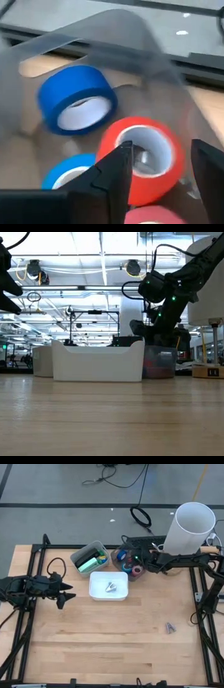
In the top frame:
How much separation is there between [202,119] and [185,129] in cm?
1.9

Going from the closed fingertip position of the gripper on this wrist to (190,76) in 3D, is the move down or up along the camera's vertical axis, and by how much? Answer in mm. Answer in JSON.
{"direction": "up", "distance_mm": 53}

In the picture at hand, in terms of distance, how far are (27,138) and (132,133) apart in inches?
4.77

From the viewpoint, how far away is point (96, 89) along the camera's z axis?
0.502ft

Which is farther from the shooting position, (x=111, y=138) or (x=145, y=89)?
(x=145, y=89)

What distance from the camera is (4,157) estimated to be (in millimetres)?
212

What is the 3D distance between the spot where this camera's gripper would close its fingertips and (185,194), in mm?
75

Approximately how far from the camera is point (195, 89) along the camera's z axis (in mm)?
193

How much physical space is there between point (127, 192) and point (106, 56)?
131 mm

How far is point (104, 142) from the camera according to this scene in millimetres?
144

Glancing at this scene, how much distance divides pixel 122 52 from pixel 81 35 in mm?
38

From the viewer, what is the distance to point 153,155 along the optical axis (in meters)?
0.149

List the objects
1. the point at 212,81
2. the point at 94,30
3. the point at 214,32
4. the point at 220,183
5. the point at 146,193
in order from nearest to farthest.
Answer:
the point at 220,183 < the point at 146,193 < the point at 94,30 < the point at 212,81 < the point at 214,32

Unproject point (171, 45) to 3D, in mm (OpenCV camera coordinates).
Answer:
(383, -431, 1260)

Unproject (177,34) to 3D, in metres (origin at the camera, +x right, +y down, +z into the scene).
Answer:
(0.434, -0.512, 1.285)

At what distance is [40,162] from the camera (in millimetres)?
201

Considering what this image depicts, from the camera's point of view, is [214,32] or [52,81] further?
[214,32]

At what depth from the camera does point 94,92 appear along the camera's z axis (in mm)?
154

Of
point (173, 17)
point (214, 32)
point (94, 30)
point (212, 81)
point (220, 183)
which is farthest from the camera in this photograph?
point (173, 17)

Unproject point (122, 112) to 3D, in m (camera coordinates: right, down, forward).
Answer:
(0.011, 0.001, 0.201)

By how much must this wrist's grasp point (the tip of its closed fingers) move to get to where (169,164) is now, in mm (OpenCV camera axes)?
(13, 17, 28)

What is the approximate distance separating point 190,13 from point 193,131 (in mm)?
1441

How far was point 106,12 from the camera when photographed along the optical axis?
0.145m

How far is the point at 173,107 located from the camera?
190mm

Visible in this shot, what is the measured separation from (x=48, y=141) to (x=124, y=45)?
0.385 feet

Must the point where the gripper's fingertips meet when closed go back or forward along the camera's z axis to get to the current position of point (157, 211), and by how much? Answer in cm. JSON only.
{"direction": "forward", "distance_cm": 2.6}
